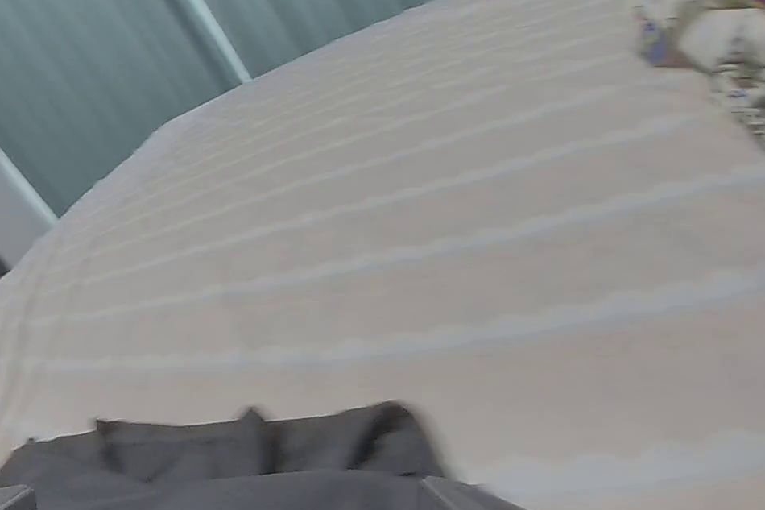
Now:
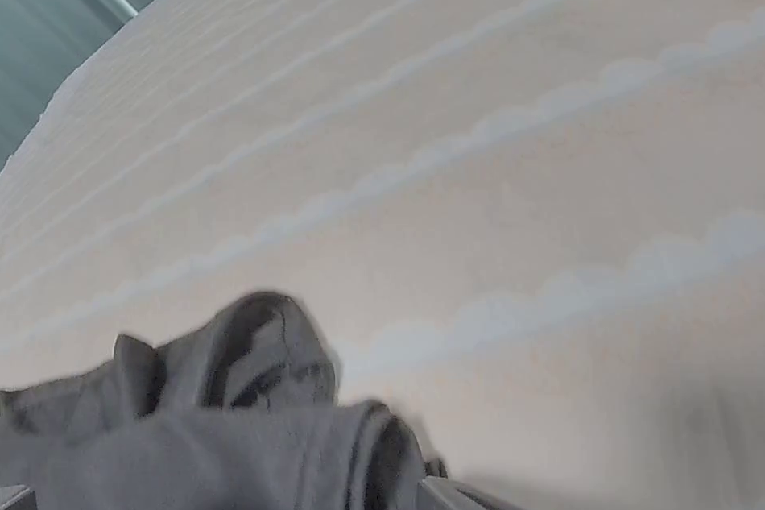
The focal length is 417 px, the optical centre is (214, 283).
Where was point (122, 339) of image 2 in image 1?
[249, 412]
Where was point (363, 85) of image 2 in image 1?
[498, 229]
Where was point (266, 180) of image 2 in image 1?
[396, 294]
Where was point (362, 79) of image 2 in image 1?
[498, 223]
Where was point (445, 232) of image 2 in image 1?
[563, 388]
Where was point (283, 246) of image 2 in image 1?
[410, 362]
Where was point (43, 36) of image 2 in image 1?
[154, 75]
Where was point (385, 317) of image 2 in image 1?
[503, 451]
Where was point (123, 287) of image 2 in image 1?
[231, 354]
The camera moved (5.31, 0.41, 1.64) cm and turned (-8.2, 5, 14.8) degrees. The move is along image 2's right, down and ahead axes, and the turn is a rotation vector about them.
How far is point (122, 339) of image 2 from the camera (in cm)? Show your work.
Same point in image 1: (249, 412)
Lens distortion: small
Corrected for the turn = (249, 412) rotated by (8.2, -5, -14.8) degrees = (235, 341)
Parallax in x = 235 - 122 = 113 px
Pixels from centre = 235 - 214 = 21 px
Depth = (focal length * move right - pixels from centre * move ahead) / parallax = (417 * 5.31 - 21 * 1.64) / 113 = (2214.27 - 34.44) / 113 = 2179.83 / 113 = 19.3 cm
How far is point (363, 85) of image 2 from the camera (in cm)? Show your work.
Same point in image 1: (498, 229)
Lens distortion: too large to triangulate
Depth by eye: about 21.3 cm
